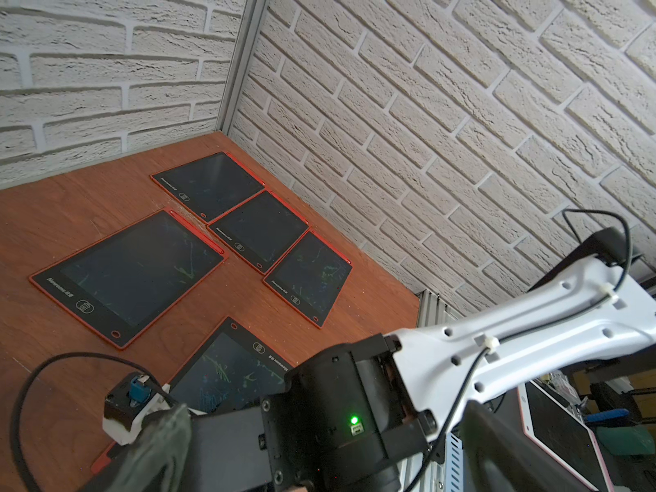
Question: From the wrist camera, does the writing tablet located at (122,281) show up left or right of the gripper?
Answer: left

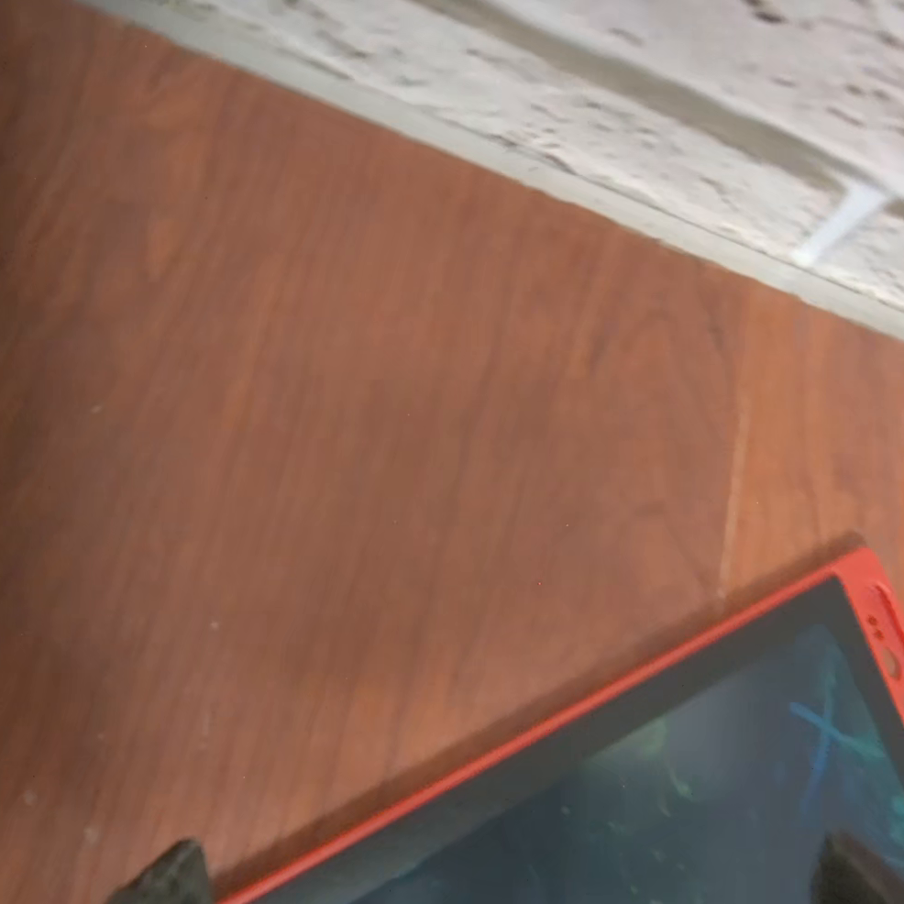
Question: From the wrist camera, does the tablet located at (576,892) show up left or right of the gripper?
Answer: right

